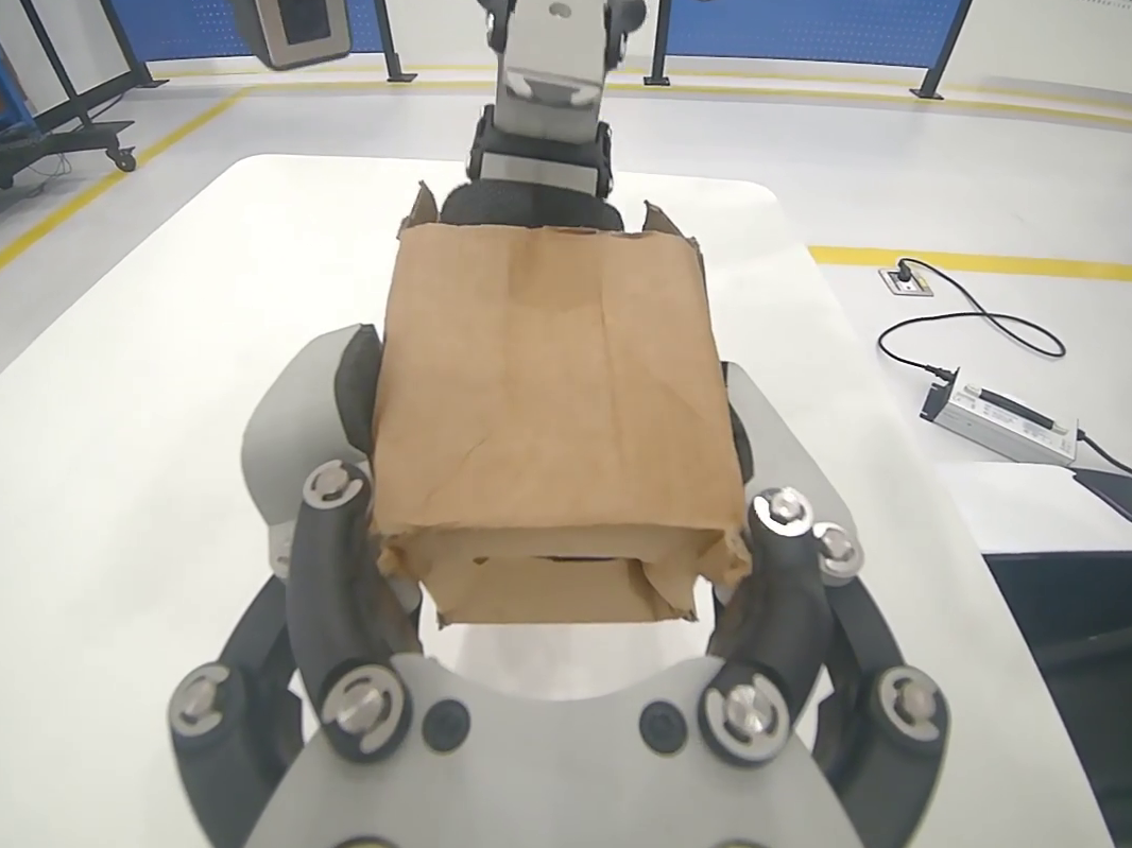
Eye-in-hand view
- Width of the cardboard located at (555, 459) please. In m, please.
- 0.068 meters
